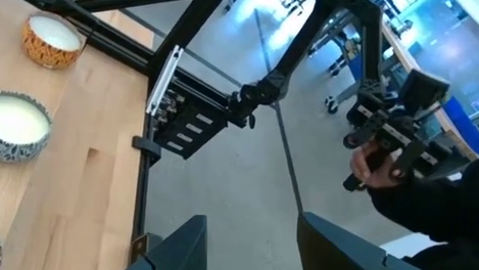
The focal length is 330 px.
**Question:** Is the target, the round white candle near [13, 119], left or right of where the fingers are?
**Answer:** left

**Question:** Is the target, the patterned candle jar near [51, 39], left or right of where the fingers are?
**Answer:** left

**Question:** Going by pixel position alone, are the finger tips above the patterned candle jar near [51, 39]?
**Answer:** no

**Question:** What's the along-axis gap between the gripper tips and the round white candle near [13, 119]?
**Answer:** 19.2 centimeters

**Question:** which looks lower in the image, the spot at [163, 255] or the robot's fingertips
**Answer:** the spot at [163, 255]

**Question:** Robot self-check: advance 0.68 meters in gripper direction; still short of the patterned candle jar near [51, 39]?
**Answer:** no

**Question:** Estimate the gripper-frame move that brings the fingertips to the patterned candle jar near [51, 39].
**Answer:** left by 19.9 centimeters, then up by 6.4 centimeters, then forward by 29.7 centimeters

